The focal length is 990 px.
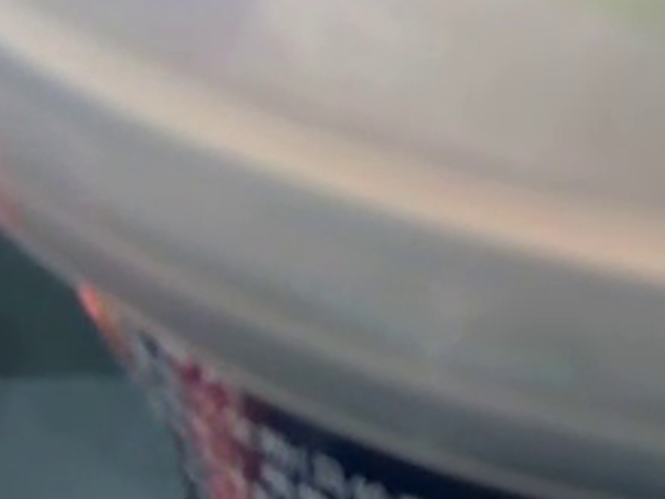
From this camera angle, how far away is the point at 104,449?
43.7 centimetres

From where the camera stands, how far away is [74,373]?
1.512ft

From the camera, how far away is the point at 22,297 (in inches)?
19.00

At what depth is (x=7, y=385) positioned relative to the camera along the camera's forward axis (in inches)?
17.47

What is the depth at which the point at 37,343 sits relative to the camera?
0.466 m
